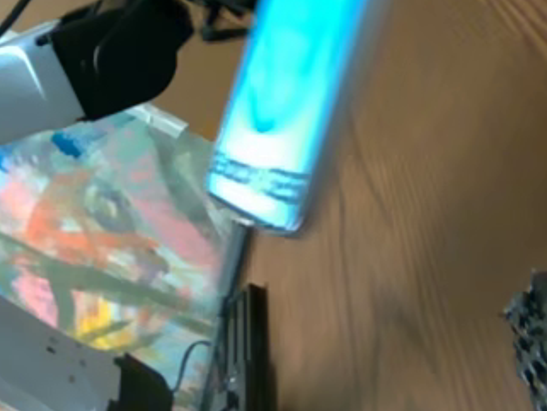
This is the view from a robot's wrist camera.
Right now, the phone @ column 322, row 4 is 9 centimeters from the gripper tips.
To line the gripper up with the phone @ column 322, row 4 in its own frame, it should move 3 centimeters to the right and 4 centimeters up.
